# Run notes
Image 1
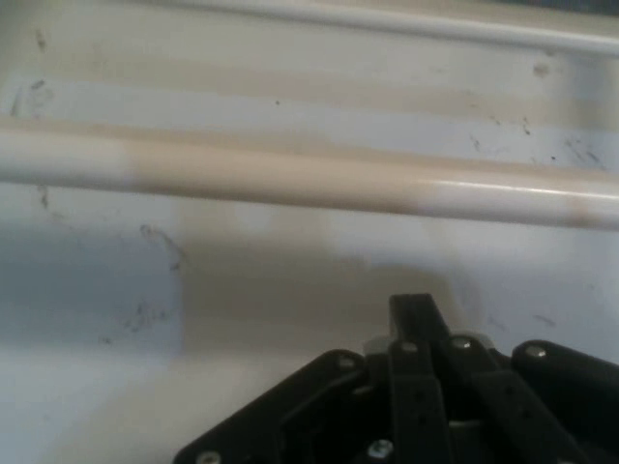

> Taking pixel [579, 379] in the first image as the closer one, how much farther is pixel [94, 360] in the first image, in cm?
11.6 centimeters
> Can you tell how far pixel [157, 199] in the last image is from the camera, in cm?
28.7 centimeters
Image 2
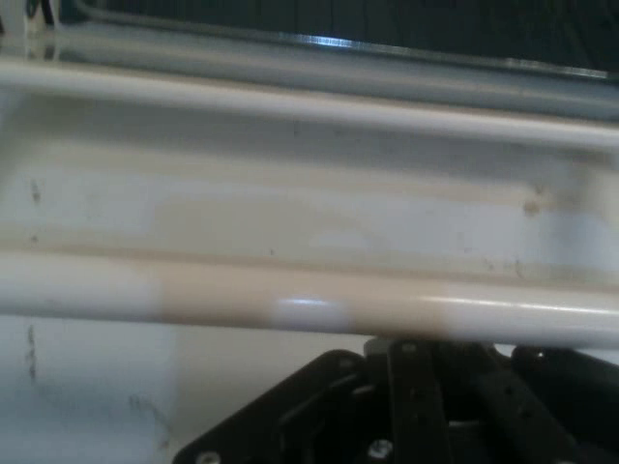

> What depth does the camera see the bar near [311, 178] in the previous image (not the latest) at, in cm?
14.1 centimeters
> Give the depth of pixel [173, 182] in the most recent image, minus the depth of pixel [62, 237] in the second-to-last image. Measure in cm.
8.1 centimeters
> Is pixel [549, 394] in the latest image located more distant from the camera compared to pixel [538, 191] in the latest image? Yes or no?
no
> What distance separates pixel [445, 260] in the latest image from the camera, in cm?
34.3 centimeters
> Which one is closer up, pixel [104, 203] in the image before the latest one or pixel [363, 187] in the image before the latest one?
pixel [363, 187] in the image before the latest one
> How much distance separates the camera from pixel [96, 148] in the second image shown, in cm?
36.1 centimeters
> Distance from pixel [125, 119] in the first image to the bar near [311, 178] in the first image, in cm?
20.1 centimeters
